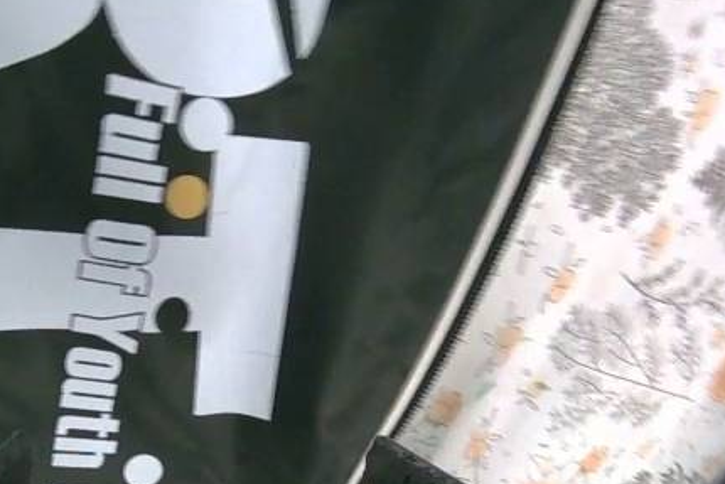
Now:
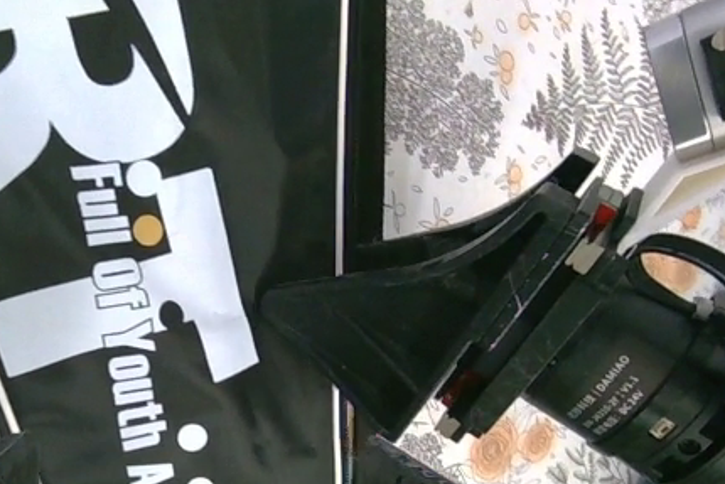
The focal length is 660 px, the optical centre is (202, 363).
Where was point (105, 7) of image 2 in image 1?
out of view
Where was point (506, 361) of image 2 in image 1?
moved
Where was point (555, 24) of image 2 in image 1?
out of view
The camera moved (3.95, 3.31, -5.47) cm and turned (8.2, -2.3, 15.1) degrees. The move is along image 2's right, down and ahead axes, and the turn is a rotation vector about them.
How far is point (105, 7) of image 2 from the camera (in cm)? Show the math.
Same point in image 1: out of view, so can't triangulate
Estimated depth ≈ 23.7 cm
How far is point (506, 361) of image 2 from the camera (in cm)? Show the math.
Same point in image 1: it moved, so can't triangulate
Estimated depth ≈ 22.3 cm
